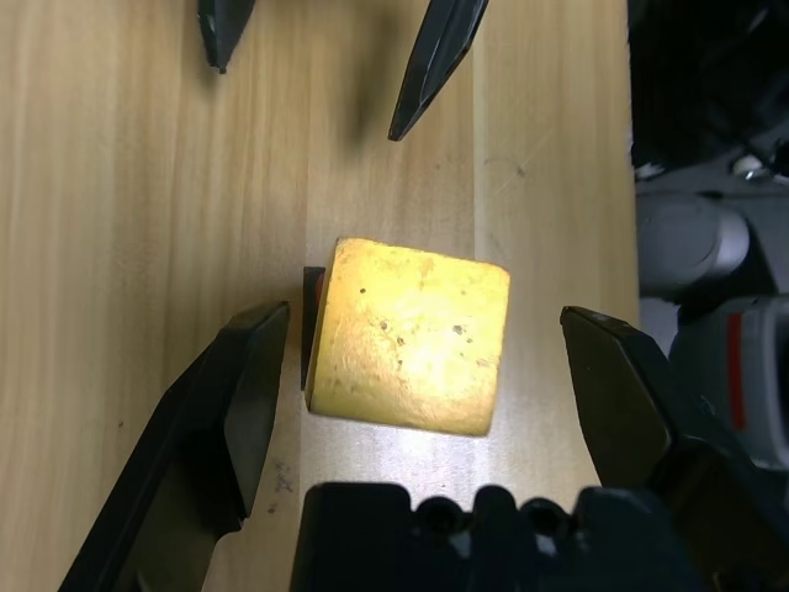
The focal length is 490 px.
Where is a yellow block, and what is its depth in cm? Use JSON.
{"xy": [409, 333], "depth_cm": 9.8}
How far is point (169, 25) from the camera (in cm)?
21.6
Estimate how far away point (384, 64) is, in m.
0.236
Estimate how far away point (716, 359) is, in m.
0.391
